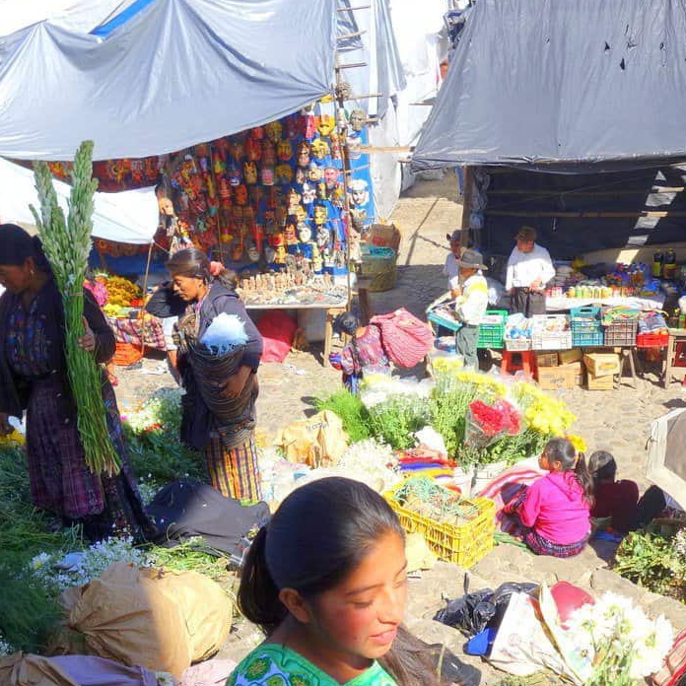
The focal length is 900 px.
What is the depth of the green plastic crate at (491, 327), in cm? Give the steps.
Opposite edges: (495, 310), (491, 350)
Actual size ≈ 38.4 cm
Size in the image = √((495 - 491)² + (350 - 310)²) = 40 px
Depth = focal length × actual size / size in the image = 900 × 38.4 / 40 = 864.0 cm
